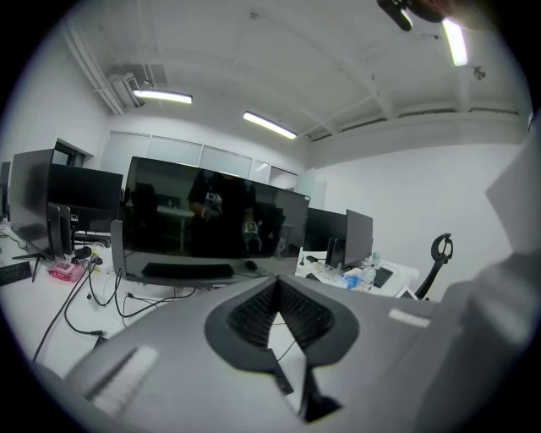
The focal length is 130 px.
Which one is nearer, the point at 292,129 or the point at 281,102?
the point at 281,102

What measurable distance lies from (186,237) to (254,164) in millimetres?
3015

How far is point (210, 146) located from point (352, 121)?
11.417ft

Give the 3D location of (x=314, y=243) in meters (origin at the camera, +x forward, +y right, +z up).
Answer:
(1.060, 0.373, -0.246)

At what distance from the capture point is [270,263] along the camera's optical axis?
46.6 centimetres

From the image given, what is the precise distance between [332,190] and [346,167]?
633mm

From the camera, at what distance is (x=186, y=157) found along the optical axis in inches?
91.33

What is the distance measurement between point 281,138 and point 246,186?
359.5 centimetres

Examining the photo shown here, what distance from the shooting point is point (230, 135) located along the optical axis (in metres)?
2.677

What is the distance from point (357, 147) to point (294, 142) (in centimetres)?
179.8

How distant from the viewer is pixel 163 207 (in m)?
0.286

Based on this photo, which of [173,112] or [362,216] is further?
[173,112]

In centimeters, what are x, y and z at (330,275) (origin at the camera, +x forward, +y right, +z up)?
(79.8, 40.7, -42.4)

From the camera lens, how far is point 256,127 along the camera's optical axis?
293.2cm

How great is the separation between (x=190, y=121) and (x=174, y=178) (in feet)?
10.554

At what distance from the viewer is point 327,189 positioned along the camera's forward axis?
3046mm

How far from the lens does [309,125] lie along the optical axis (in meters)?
2.988

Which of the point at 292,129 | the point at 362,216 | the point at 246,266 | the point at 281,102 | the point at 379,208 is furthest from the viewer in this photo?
the point at 292,129

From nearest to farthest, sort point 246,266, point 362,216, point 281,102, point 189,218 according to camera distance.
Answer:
1. point 189,218
2. point 246,266
3. point 362,216
4. point 281,102

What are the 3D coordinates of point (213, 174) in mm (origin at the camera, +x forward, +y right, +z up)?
(340, -169, 117)

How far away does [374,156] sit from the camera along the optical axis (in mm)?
2064

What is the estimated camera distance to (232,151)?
2749mm
